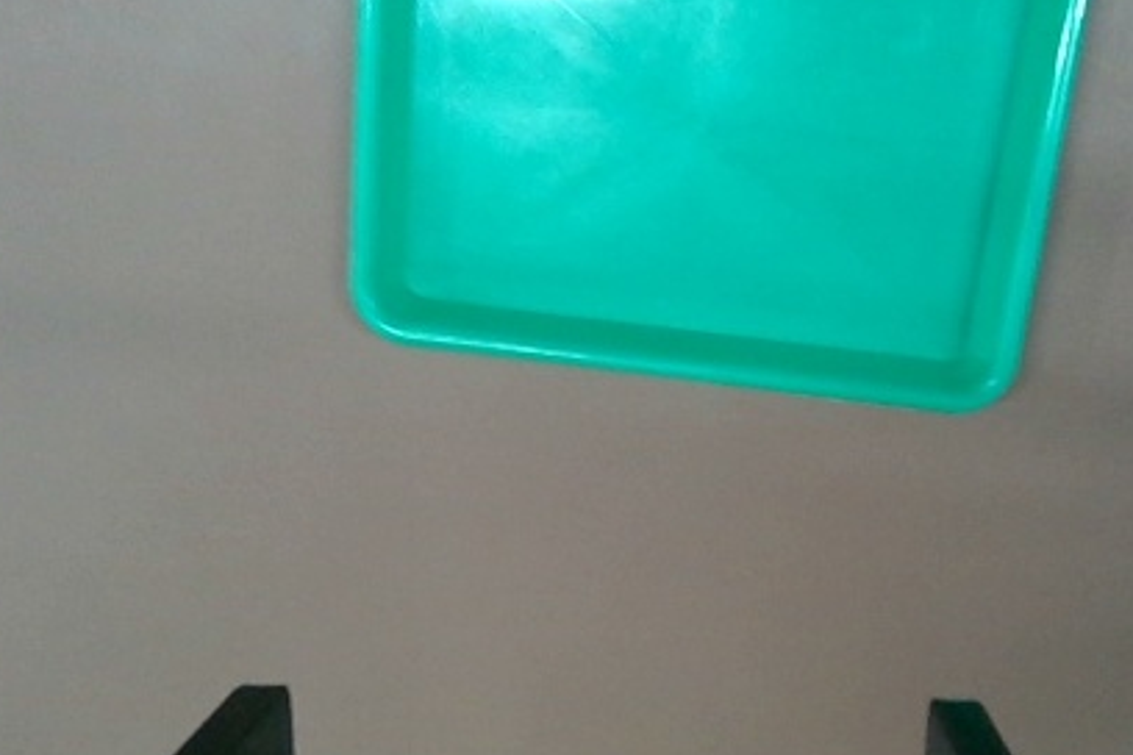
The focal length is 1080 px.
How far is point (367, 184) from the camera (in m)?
0.540
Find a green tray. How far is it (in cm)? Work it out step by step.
Position in the image: (720, 115)
Edges: (357, 77), (1061, 149)
Span in pixels = sqrt((1061 - 357)^2 + (149 - 77)^2) = 708 px
Real span ≈ 34.0 cm
Depth = focal length * real span / span in pixels = 1080 * 34.0 / 708 = 51.9 cm
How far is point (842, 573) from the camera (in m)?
0.596
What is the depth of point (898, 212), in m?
0.539
